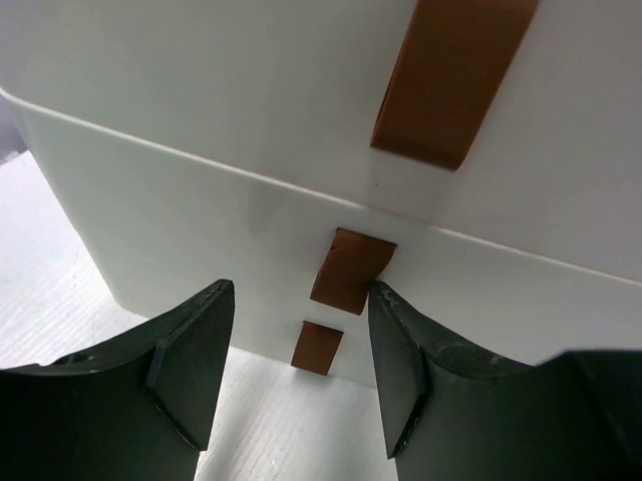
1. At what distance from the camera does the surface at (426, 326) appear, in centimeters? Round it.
10 centimeters
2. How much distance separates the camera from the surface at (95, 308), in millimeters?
238 millimeters
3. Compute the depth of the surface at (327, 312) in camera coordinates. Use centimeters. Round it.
18 centimeters
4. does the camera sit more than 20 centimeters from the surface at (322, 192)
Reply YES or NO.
NO
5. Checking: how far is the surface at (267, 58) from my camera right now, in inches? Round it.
4 inches
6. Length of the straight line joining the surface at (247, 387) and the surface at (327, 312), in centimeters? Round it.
8 centimeters
